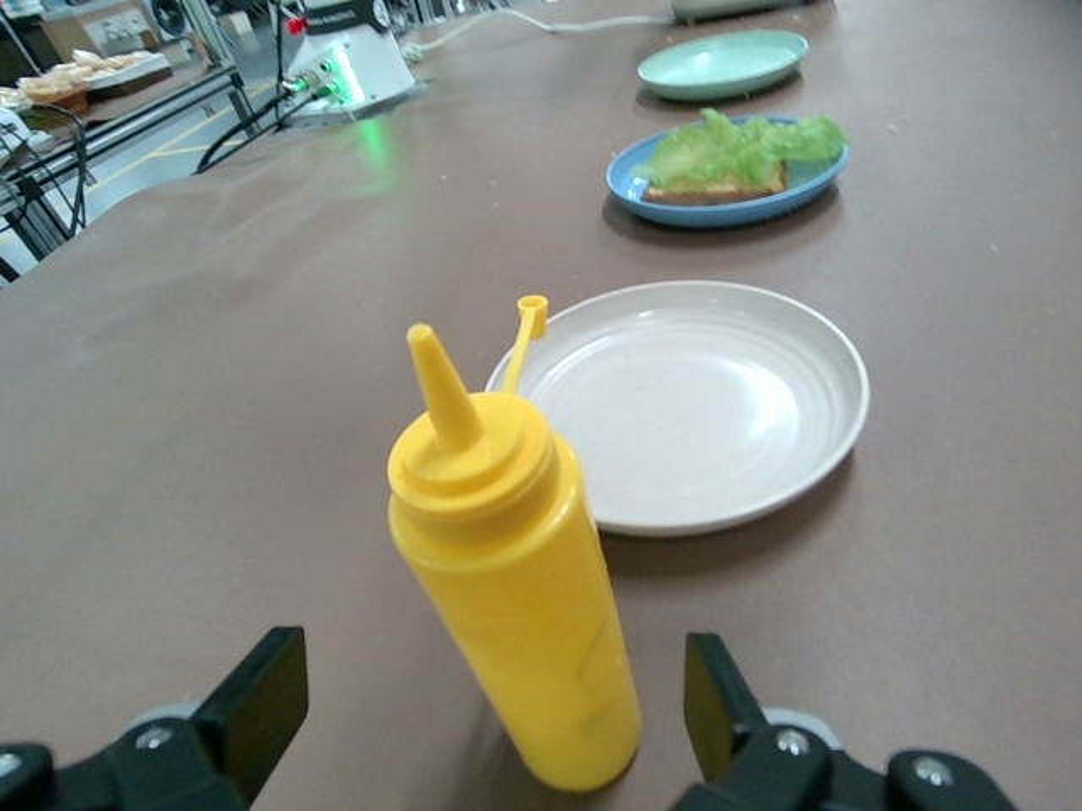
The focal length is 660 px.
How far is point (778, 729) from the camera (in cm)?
10.8
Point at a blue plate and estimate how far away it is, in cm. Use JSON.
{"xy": [808, 178], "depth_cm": 52.0}
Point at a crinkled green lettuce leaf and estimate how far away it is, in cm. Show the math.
Location: (715, 151)
Edge pixels: (656, 149), (845, 142)
Size in pixels = sqrt((845 - 656)^2 + (149 - 142)^2) = 189 px
Actual size: about 15.2 cm
Distance from the camera = focal length * actual size / size in pixels = 660 * 15.2 / 189 = 53.1 cm
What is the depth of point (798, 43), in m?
0.779
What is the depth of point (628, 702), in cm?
21.6
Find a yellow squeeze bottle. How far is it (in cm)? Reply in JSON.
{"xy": [494, 531], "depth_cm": 14.0}
